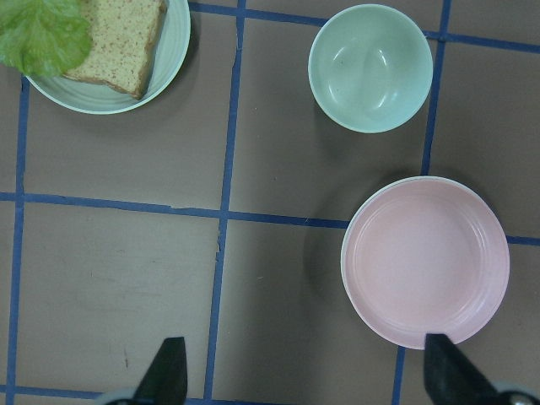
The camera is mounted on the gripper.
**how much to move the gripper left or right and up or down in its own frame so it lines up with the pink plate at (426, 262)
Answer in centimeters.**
It's 17.8 cm to the right and 5.3 cm down in the gripper's frame.

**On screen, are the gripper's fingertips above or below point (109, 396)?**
In the photo, the gripper's fingertips are above point (109, 396).

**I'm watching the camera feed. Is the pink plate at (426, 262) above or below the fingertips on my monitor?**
The pink plate at (426, 262) appears above the fingertips in the camera image.

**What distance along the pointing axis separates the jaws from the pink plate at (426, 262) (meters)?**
0.328 m forward.

